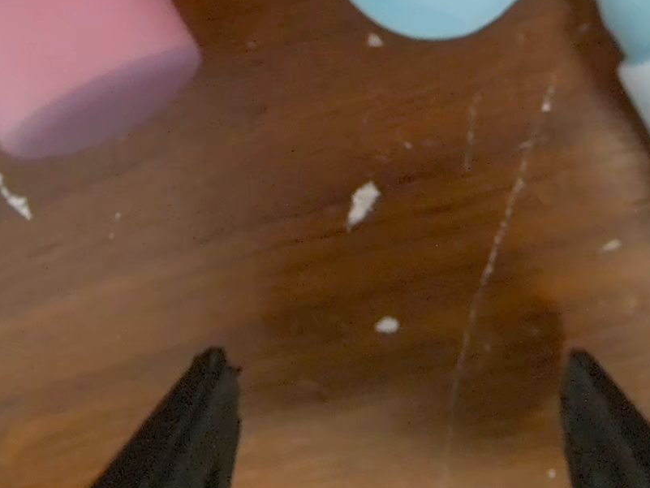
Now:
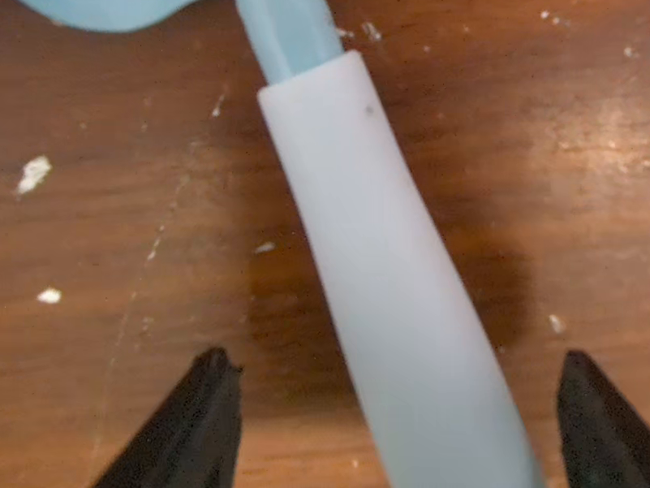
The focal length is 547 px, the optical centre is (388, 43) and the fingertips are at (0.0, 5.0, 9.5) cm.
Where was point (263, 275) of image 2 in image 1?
[609, 276]
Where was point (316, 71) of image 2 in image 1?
out of view
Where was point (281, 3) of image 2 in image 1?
out of view
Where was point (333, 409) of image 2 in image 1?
out of view
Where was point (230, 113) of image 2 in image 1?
[562, 105]
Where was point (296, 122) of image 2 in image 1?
out of view
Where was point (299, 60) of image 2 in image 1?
out of view
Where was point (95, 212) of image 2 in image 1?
[426, 233]
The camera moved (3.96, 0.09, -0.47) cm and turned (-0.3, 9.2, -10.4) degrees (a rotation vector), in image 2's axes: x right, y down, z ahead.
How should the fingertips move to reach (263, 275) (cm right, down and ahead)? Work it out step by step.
Same point in image 1: (609, 276)
Lens distortion: small
Corrected for the turn = (609, 276) rotated by (0.3, -9.2, 10.4) degrees = (470, 289)
Disparity in x = 470 - 263 = 207 px
Pixels from centre = 470 - 388 = 82 px
Depth = (focal length × move right - pixels from centre × move ahead) / disparity = (547 × 3.96 - 82 × (-0.47)) / 207 = (2166.12 - (-38.54)) / 207 = 2204.66 / 207 = 10.7 cm
Right of the camera ≈ -2.4 cm
Down from the camera ≈ 4.2 cm
From the fingertips = (right, down, depth) - fingertips = (-2.4, 4.2, 10.7) - (0.0, 5.0, 9.5) = (-2.4, -0.8, 1.2) cm
Between the fingers? maybe
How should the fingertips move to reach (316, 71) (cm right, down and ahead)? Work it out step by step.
Same point in image 1: out of view, so can't triangulate
Depth by eye ≈ 8.3 cm
Right of the camera = (x - centre x) × depth / focal length = (316 - 388) × 8.3 / 547 = -1.1 cm
Down from the camera = (y - centre y) × depth / focal length = (71 - 43) × 8.3 / 547 = 0.4 cm
From the fingertips = (right, down, depth) - fingertips = (-1.1, 0.4, 8.3) - (0.0, 5.0, 9.5) = (-1.1, -4.6, -1.2) cm
Between the fingers? no
